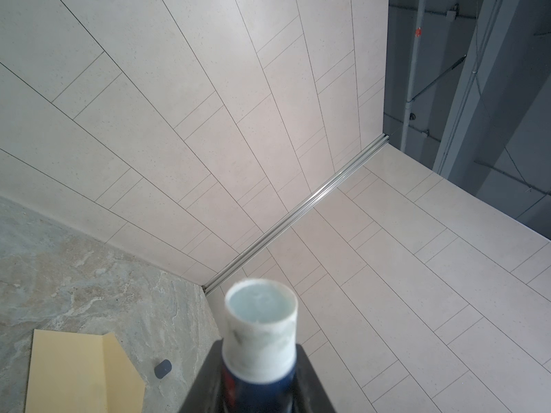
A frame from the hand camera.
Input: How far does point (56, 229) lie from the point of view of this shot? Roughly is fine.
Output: 46 cm
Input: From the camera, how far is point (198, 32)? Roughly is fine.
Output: 47 cm
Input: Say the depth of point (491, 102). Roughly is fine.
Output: 241 cm
